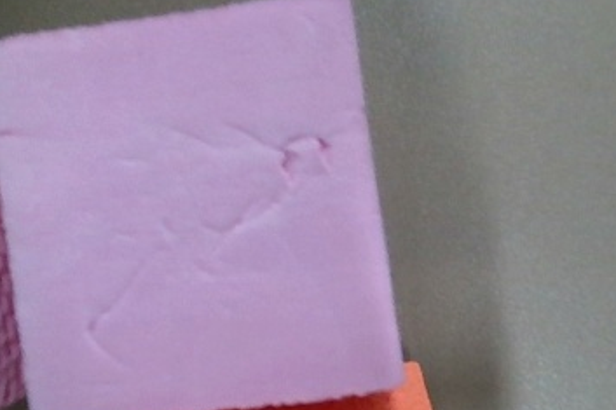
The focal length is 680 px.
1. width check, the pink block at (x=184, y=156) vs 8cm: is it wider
no
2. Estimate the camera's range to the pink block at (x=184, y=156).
10.4cm
